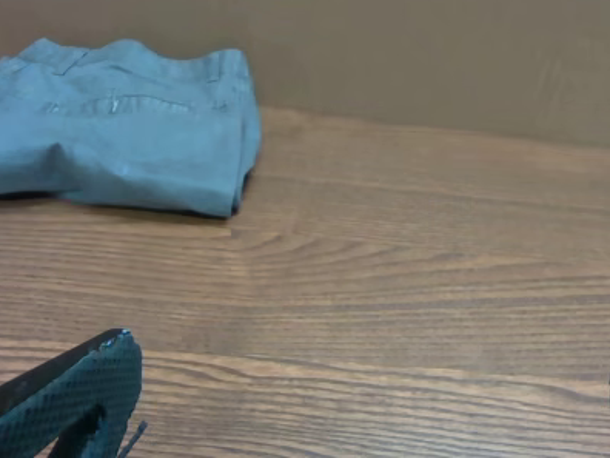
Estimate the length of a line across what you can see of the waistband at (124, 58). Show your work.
True size ≈ 23.5 cm
Opposite edges: (20, 53), (247, 64)
Size in the image = sqrt((247 - 20)^2 + (64 - 53)^2) = 227 px
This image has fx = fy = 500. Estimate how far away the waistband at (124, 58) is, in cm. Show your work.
Depth = focal length * true size / size in the image = 500 * 23.5 / 227 = 51.8 cm
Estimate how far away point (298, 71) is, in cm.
58.2
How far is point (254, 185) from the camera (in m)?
0.45
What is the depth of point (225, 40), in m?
0.56
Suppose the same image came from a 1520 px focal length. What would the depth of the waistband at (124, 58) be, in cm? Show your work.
Depth = focal length * true size / size in the image = 1520 * 23.5 / 227 = 157.4 cm
